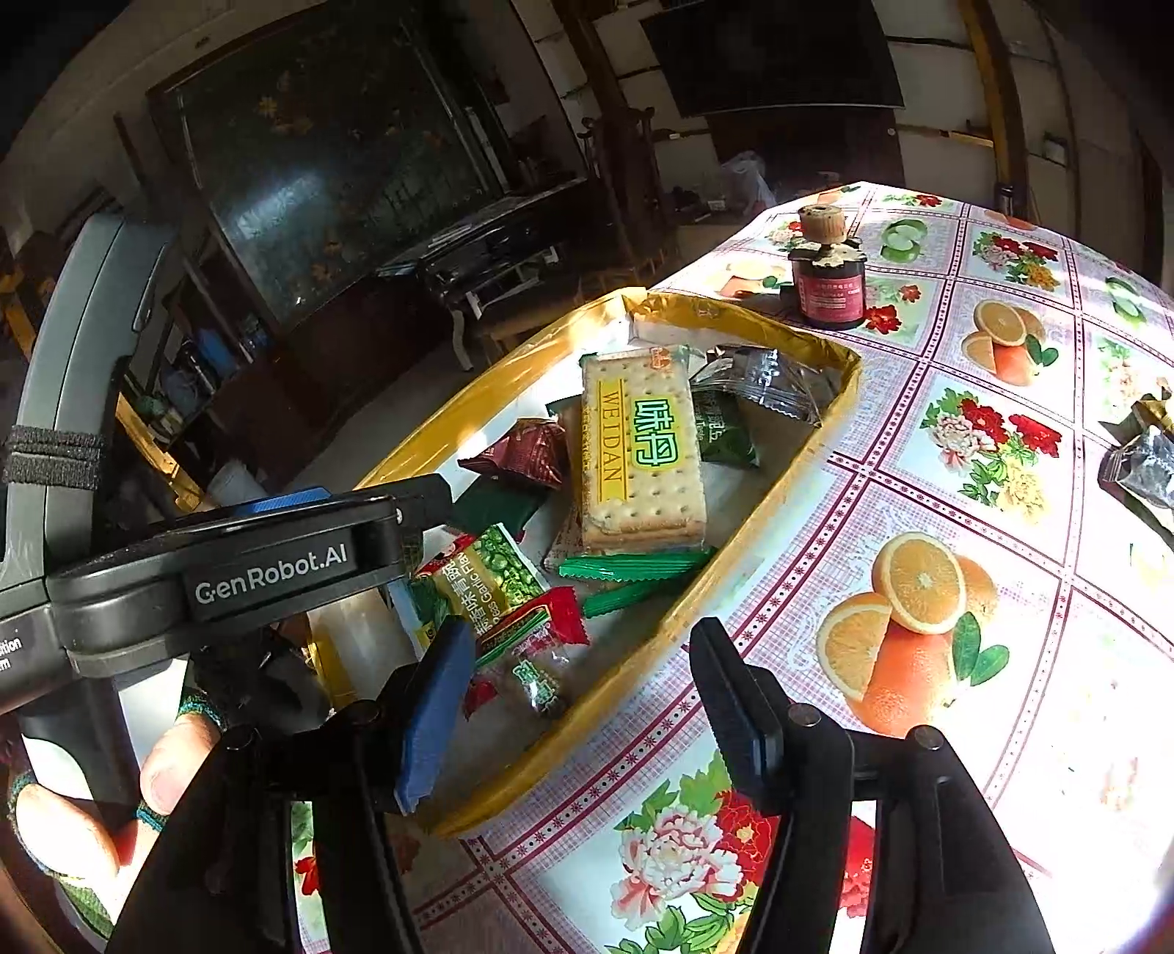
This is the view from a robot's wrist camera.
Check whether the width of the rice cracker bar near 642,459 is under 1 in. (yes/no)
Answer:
No
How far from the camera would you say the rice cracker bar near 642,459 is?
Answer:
17.4 cm
